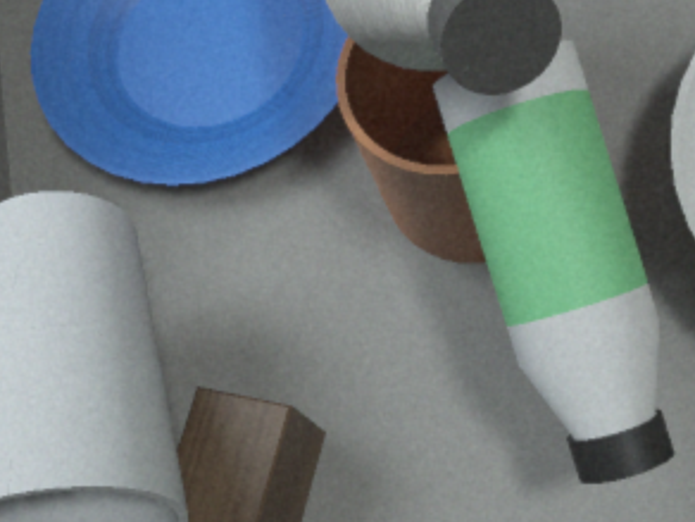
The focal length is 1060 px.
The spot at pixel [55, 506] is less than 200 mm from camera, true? No
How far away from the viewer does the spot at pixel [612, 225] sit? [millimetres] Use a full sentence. The spot at pixel [612, 225] lies at roughly 298 mm from the camera.
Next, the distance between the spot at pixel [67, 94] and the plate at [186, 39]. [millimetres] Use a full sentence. The distance separating the spot at pixel [67, 94] and the plate at [186, 39] is roughly 55 mm.
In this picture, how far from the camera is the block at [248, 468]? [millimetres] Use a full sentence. In this image, the depth of the block at [248, 468] is roughly 361 mm.
